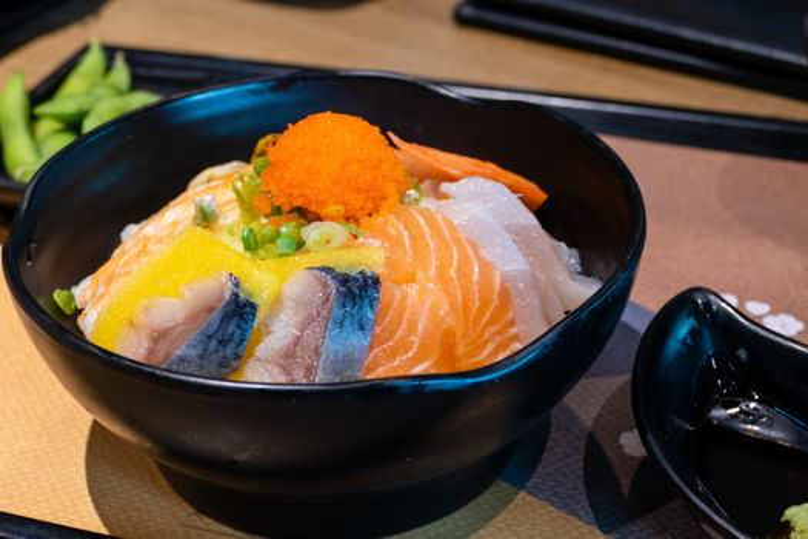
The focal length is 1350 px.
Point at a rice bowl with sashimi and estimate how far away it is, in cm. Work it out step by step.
Location: (336, 265)
Endpoints: (54, 293), (571, 247)
Size in pixels = √((571 − 54)² + (293 − 247)²) = 519 px
Real size ≈ 13.3 cm
Depth = focal length × real size ÷ size in pixels = 1350 × 13.3 ÷ 519 = 34.6 cm
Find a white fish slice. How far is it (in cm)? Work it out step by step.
Location: (530, 244)
Endpoints: (470, 177), (582, 302)
Size in pixels = √((582 − 470)² + (302 − 177)²) = 168 px
Real size ≈ 4.6 cm
Depth = focal length × real size ÷ size in pixels = 1350 × 4.6 ÷ 168 = 37.0 cm
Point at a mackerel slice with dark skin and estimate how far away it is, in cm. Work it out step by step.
Location: (194, 328)
Endpoints: (117, 350), (256, 311)
Size in pixels = √((256 − 117)² + (350 − 311)²) = 144 px
Real size ≈ 3.4 cm
Depth = focal length × real size ÷ size in pixels = 1350 × 3.4 ÷ 144 = 31.9 cm
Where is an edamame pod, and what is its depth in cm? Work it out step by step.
Location: (73, 105)
Endpoints: (36, 114), (116, 91)
Size in pixels = √((116 − 36)² + (114 − 91)²) = 83 px
Real size ≈ 3.2 cm
Depth = focal length × real size ÷ size in pixels = 1350 × 3.2 ÷ 83 = 52.0 cm
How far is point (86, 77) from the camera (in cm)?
55.6
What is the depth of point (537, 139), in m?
0.399
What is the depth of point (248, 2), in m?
0.698
